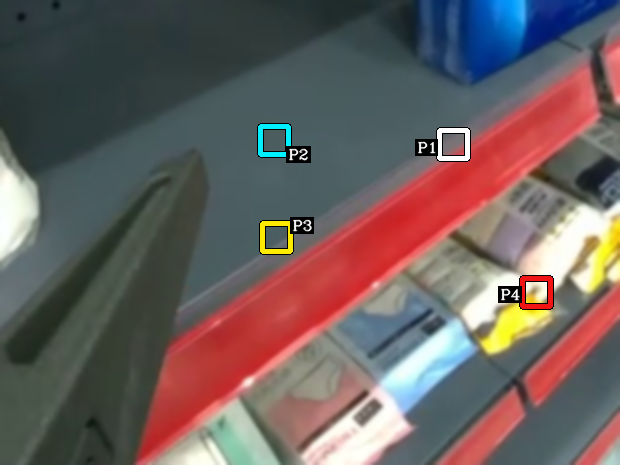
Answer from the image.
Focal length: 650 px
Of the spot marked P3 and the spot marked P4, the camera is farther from the spot marked P4.
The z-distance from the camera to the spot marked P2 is 15 inches.
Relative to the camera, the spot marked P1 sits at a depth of 14 inches.
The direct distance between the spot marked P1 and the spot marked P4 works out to 19 inches.
